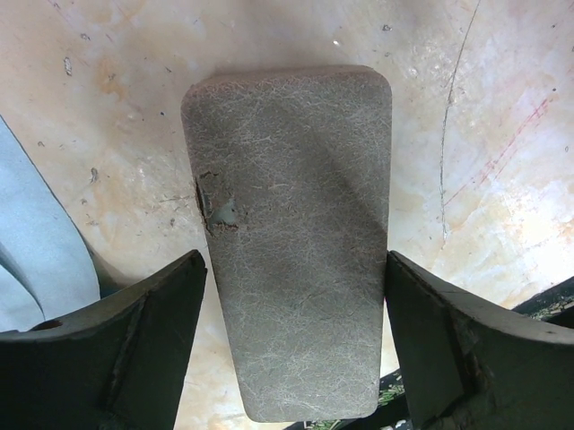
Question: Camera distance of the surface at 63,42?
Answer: It's 12.6 centimeters away.

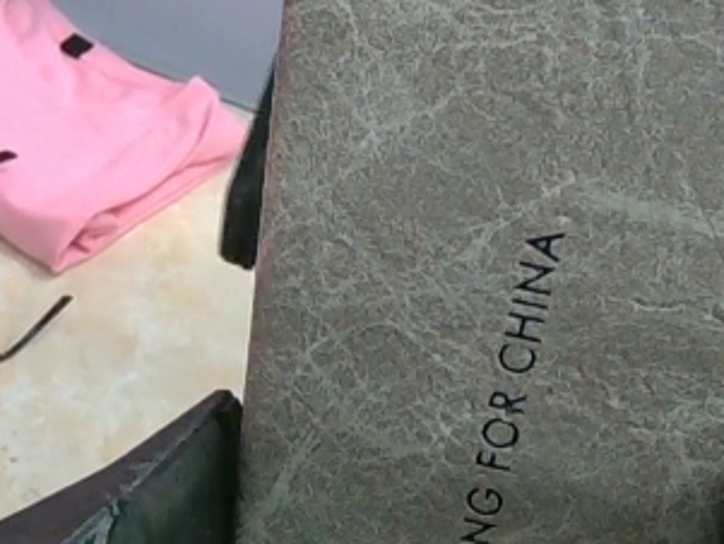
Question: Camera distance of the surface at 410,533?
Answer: It's 11.9 centimeters away.

